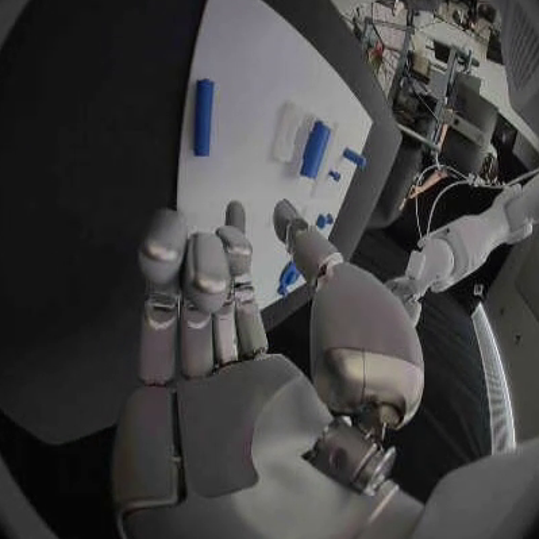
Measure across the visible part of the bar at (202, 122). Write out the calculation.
Actual size ≈ 5.0 cm
Endpoints: (201, 156), (205, 79)
Apparent size = sqrt((205 - 201)^2 + (156 - 79)^2) = 77 px
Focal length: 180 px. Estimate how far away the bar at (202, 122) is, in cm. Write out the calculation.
Depth = focal length * actual size / apparent size = 180 * 5.0 / 77 = 11.7 cm
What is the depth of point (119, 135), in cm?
10.0
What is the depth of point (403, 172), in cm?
115.7
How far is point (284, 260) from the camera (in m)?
0.35
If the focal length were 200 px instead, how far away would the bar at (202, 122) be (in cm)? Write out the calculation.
Depth = focal length * actual size / apparent size = 200 * 5.0 / 77 = 13.0 cm
